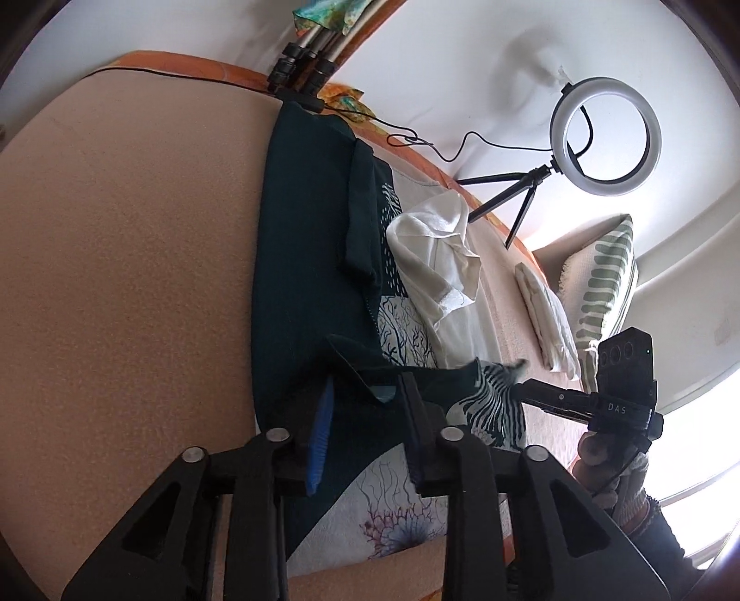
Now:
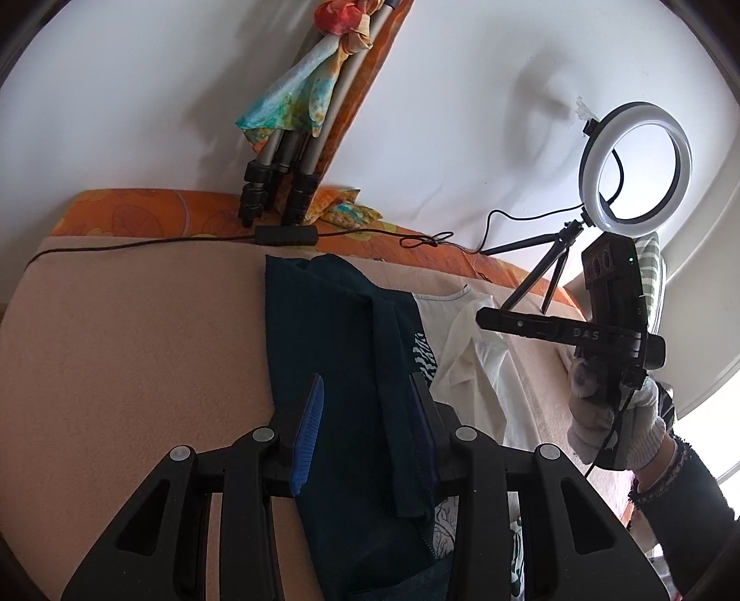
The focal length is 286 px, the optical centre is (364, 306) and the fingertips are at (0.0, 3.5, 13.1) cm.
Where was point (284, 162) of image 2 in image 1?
[314, 50]
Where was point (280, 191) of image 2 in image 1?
[302, 76]
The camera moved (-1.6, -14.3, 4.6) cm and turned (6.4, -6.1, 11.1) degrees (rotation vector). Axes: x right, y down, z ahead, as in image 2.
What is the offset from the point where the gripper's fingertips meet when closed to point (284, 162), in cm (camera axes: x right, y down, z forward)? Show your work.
In image 1: (314, 50)
Lens distortion: too large to triangulate
Depth by eye ≈ 25.0 cm
Right of the camera ≈ -7.9 cm
Down from the camera ≈ -14.2 cm
From the fingertips = (right, down, depth) − fingertips = (-7.9, -14.2, 25.0) − (0.0, 3.5, 13.1) = (-7.9, -17.7, 11.9) cm
Would closing now pinch that exact spot? no
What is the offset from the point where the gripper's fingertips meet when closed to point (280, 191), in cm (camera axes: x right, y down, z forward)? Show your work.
In image 1: (302, 76)
Lens distortion: too large to triangulate
Depth by eye ≈ 28.3 cm
Right of the camera ≈ -9.1 cm
Down from the camera ≈ -12.5 cm
From the fingertips = (right, down, depth) − fingertips = (-9.1, -12.5, 28.3) − (0.0, 3.5, 13.1) = (-9.1, -16.0, 15.2) cm
Would closing now pinch that exact spot? no
